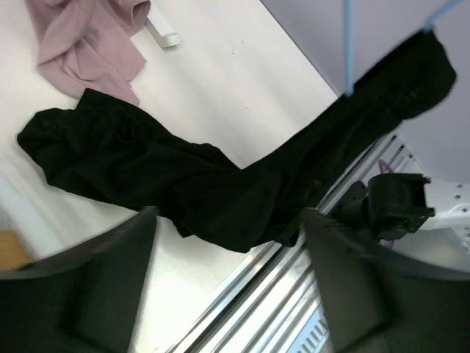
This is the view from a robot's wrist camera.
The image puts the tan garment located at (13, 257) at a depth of 22 centimeters.
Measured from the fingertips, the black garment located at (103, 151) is 24 centimeters away.
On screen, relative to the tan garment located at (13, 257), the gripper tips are higher.
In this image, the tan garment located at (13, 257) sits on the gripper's left.
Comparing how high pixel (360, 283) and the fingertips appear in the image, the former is lower.
